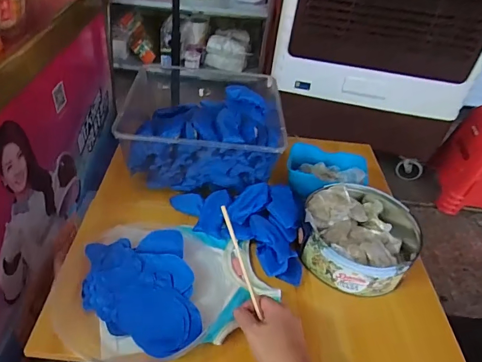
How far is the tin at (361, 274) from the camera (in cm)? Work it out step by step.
Edge pixels: (303, 242), (420, 242)
Real size ≈ 20.3 cm
Size in pixels = 420 − 303 = 117 px
Focal length ≈ 380 px
Depth = focal length × real size ÷ size in pixels = 380 × 20.3 ÷ 117 = 65.9 cm
